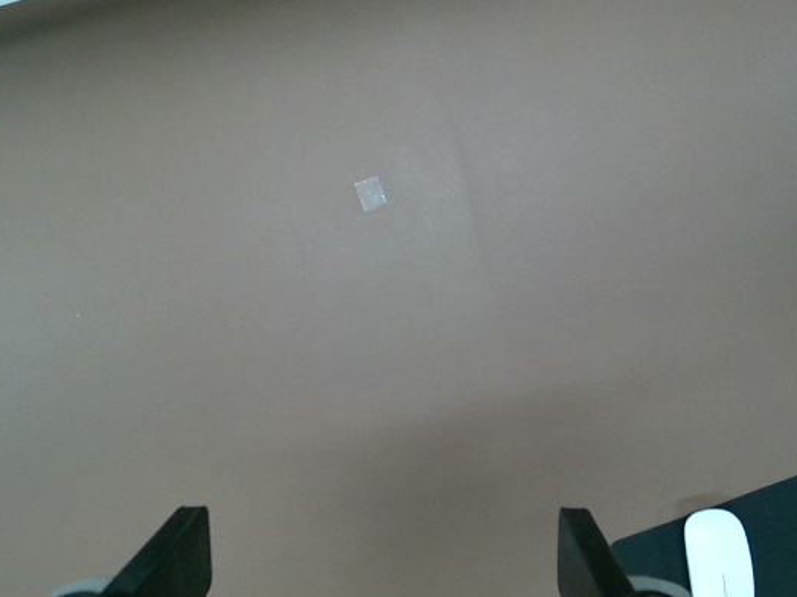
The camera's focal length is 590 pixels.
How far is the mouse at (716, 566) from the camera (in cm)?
55.3
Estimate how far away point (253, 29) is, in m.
0.59
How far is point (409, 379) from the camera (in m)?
0.59
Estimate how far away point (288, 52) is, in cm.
58.5
